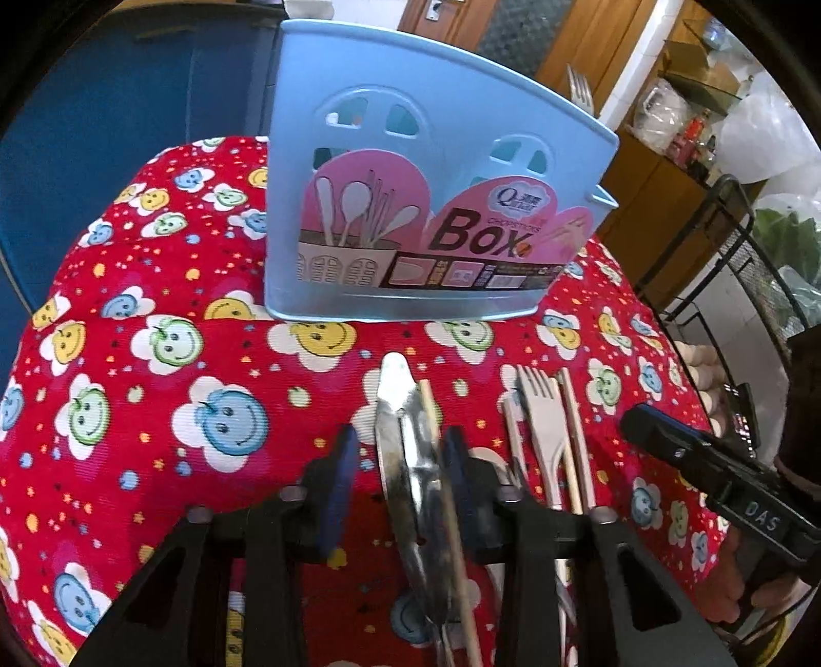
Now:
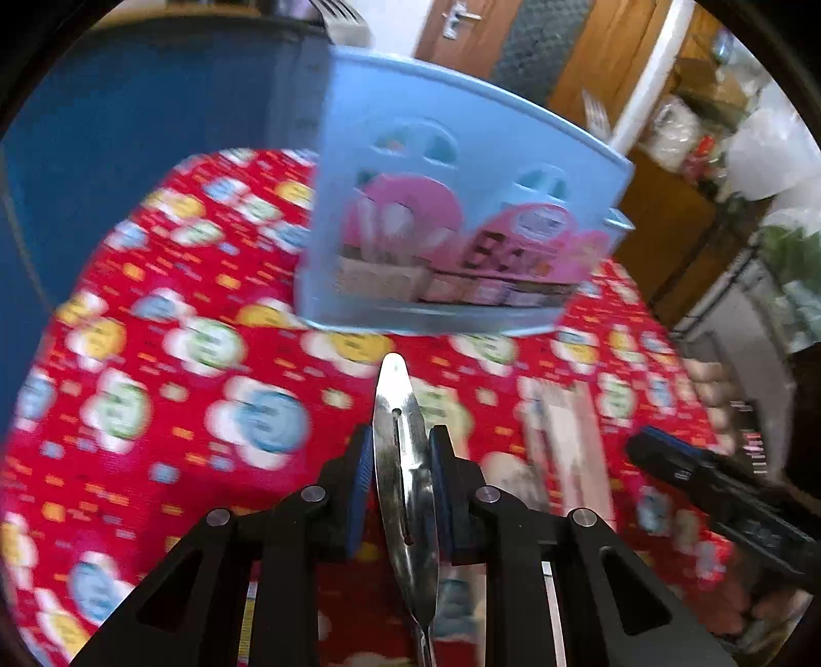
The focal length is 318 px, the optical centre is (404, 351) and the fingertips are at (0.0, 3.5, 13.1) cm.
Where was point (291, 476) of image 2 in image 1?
[251, 480]
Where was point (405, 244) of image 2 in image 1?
[369, 226]
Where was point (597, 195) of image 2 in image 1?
[579, 168]
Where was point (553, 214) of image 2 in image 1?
[532, 188]
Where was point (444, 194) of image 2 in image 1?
[410, 169]
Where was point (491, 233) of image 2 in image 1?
[463, 210]
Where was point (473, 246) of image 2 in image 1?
[445, 225]
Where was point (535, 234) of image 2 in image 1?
[513, 211]
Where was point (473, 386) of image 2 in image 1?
[449, 376]
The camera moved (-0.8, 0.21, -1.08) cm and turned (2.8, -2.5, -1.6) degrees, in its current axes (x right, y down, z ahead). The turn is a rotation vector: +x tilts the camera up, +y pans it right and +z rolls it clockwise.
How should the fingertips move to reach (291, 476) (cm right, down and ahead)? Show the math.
Same point in image 1: (251, 480)
Lens distortion: too large to triangulate
Depth by eye ≈ 11.1 cm
Right of the camera ≈ -4.4 cm
Down from the camera ≈ 4.9 cm
From the fingertips = (right, down, depth) - fingertips = (-4.4, 4.9, 11.1) - (0.0, 3.5, 13.1) = (-4.4, 1.4, -2.0) cm
Is that point where the fingertips would close? maybe
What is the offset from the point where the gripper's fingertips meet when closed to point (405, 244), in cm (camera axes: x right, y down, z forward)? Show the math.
Same point in image 1: (369, 226)
Lens distortion: too large to triangulate
Depth by eye ≈ 13.3 cm
Right of the camera ≈ 0.0 cm
Down from the camera ≈ -4.7 cm
From the fingertips = (right, down, depth) - fingertips = (0.0, -4.7, 13.3) - (0.0, 3.5, 13.1) = (0.0, -8.2, 0.2) cm
Is that point where the fingertips would close? no
